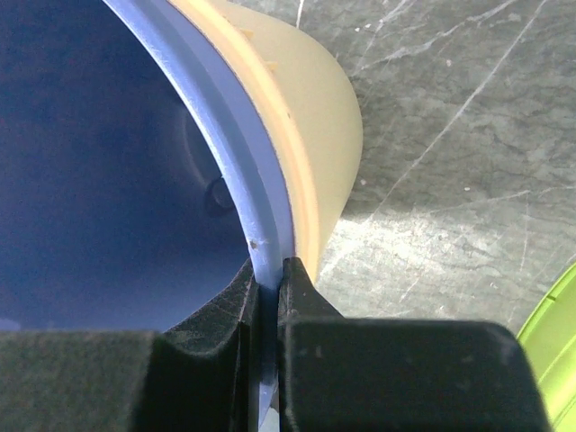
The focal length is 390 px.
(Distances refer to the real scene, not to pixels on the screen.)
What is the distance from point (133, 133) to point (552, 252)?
340mm

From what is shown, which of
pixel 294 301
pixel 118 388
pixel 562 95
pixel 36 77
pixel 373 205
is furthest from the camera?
pixel 373 205

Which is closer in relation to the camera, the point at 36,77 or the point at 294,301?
the point at 294,301

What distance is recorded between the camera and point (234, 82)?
113mm

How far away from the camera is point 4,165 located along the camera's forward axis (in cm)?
24.7

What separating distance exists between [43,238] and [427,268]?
0.32m

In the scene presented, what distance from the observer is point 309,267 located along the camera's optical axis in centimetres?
13.8

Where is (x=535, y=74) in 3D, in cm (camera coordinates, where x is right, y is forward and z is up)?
(18.8, 29.2, 10.8)

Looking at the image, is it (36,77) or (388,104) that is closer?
(36,77)

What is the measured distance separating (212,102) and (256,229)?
37 mm

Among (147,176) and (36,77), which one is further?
(147,176)

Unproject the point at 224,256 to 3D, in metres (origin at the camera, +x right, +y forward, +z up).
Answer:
(-0.048, 0.298, -0.031)

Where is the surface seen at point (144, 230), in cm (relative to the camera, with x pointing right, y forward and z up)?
(-10.9, 29.6, -1.1)

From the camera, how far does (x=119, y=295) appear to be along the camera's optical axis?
27.1 centimetres

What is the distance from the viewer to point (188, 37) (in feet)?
0.35

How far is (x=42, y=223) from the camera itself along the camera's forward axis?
0.865 feet

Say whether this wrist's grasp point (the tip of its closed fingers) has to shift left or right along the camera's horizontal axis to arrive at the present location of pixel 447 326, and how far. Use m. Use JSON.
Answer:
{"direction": "right", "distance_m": 0.018}

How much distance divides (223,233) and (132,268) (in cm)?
7.1

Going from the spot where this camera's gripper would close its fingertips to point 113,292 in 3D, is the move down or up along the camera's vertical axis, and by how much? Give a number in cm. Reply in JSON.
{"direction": "down", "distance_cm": 3.5}

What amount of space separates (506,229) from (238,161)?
0.973 ft

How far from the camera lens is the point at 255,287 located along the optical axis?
0.11 m

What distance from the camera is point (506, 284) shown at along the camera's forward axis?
1.097 feet

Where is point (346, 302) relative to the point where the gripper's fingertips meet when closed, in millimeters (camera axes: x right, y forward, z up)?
(70, 287, -79)

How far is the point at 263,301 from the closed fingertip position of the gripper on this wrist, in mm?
55

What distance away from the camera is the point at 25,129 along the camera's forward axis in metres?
0.25

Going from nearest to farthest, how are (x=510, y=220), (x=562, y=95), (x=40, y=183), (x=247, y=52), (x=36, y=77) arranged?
(x=247, y=52) → (x=36, y=77) → (x=40, y=183) → (x=562, y=95) → (x=510, y=220)

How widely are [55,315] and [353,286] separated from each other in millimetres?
282
